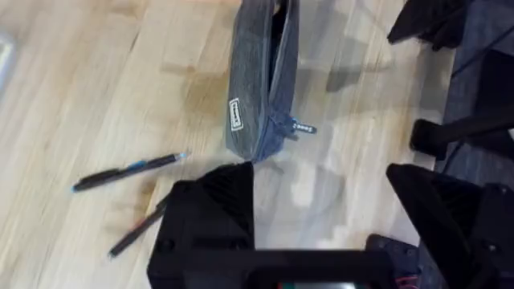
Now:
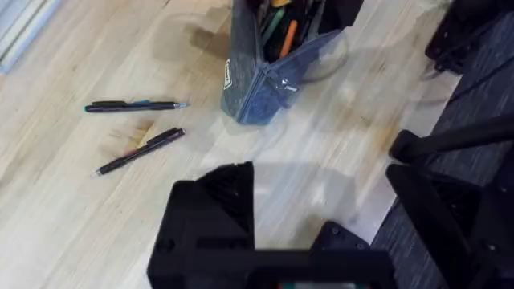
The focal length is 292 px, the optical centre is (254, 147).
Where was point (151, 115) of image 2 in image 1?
[151, 175]
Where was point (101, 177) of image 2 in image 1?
[115, 261]
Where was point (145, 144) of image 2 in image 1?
[154, 209]
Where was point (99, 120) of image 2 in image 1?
[93, 197]
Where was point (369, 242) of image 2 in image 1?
[416, 245]
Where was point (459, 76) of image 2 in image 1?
[454, 51]
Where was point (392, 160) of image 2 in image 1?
[414, 154]
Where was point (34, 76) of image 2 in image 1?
[0, 167]
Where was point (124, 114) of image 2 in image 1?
[119, 182]
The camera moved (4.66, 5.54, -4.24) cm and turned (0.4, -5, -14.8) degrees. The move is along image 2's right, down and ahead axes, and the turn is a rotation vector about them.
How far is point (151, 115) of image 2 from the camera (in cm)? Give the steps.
In image 1: (151, 175)
Lens distortion: small
Without the rotation = (151, 175) rotated by (-0.4, 5, 14.8) degrees = (175, 153)
Parallax in y = 153 - 115 = 38 px
Pixels from centre = 153 - 147 = 6 px
Depth = (focal length * move down - pixels from centre * move ahead) / parallax = (292 * 5.54 - 6 * (-4.24)) / 38 = (1617.68 - (-25.44)) / 38 = 1643.12 / 38 = 43.2 cm
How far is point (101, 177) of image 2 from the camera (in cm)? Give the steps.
In image 1: (115, 261)
Lens distortion: small
Without the rotation = (115, 261) rotated by (-0.4, 5, 14.8) degrees = (121, 224)
Parallax in y = 224 - 177 = 47 px
Pixels from centre = 224 - 147 = 77 px
Depth = (focal length * move down - pixels from centre * move ahead) / parallax = (292 * 5.54 - 77 * (-4.24)) / 47 = (1617.68 - (-326.48)) / 47 = 1944.16 / 47 = 41.4 cm
